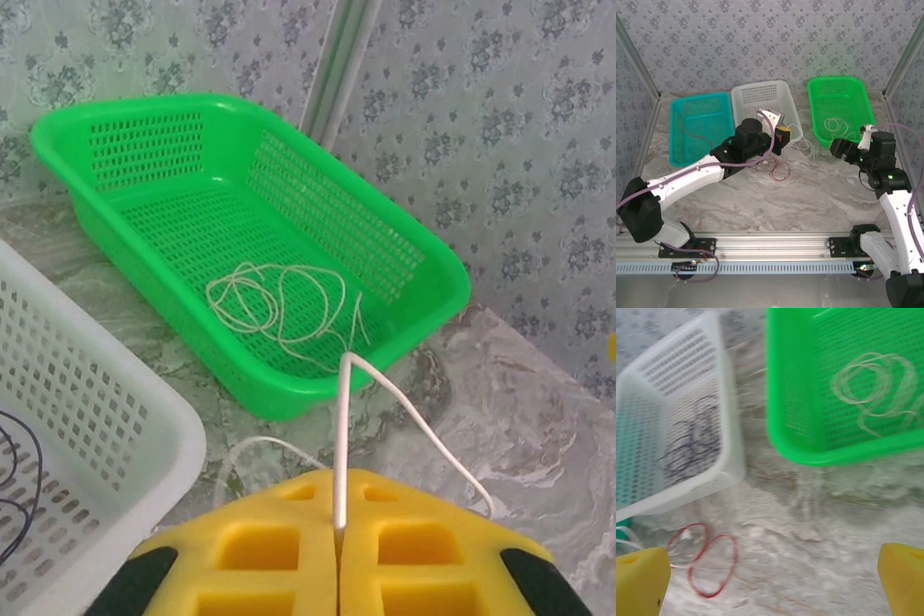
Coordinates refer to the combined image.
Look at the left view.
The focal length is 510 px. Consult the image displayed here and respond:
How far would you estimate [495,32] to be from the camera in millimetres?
561

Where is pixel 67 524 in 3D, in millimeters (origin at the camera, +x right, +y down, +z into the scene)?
(-148, 133, 314)

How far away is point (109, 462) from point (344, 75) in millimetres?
604

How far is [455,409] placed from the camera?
47.6 cm

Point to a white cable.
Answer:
(340, 424)

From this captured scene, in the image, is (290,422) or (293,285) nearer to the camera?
(290,422)

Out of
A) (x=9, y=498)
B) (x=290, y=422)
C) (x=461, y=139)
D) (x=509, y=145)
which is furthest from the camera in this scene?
(x=461, y=139)

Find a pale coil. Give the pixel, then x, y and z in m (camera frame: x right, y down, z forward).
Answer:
[280,302], at (-0.027, -0.006, 0.503)

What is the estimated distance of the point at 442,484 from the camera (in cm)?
41.5

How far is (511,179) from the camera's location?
1.990 feet

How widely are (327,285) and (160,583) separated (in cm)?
48.9

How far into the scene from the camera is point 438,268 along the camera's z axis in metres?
0.48

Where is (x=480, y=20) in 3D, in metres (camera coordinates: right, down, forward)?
(0.199, -0.331, 0.568)

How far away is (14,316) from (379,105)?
21.79 inches

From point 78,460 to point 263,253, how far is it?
286 millimetres

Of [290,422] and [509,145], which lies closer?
[290,422]

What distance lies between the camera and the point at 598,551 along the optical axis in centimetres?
41.1

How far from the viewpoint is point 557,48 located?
0.52 metres

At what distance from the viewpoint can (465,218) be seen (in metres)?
0.67
